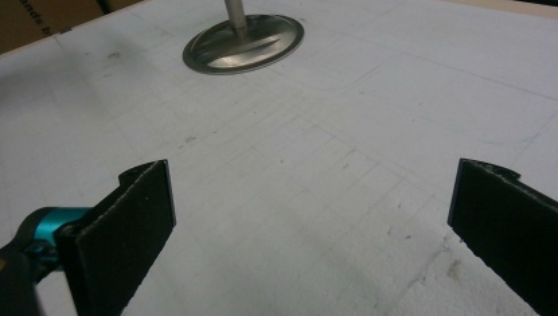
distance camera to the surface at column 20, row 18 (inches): 56.8
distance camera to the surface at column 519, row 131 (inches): 7.6
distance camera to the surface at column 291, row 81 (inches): 10.9
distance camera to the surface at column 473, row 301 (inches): 5.1
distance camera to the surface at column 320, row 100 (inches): 9.9
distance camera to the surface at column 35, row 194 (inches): 8.8
